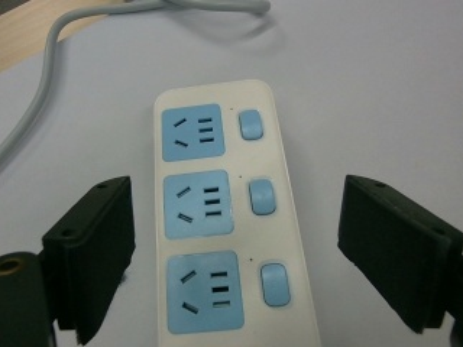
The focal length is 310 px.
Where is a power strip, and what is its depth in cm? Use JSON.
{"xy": [235, 301], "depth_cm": 14.1}
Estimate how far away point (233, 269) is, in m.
0.15
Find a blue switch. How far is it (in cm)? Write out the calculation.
Location: (261, 185)
Opposite edges: (260, 180), (265, 214)
Span in the image = sqrt((265 - 260)**2 + (214 - 180)**2) = 34 px
Physical span ~ 1.8 cm
Depth = focal length * physical span / span in the image = 310 * 1.8 / 34 = 16.4 cm
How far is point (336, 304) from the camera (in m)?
0.16
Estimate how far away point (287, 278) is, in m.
0.14
